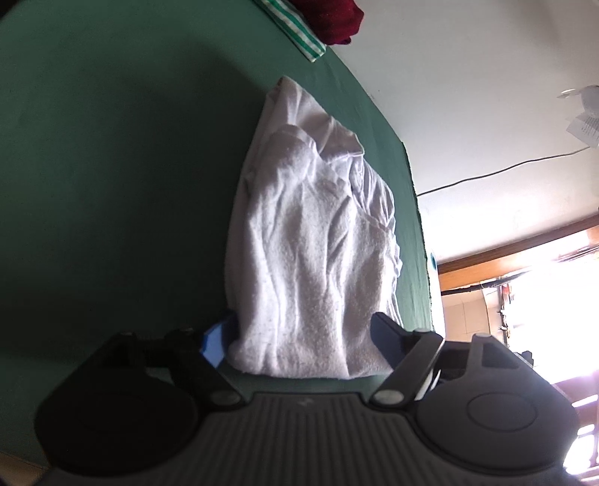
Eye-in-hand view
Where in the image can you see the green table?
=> (112,168)
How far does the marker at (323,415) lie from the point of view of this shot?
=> I can't find the marker in this picture.
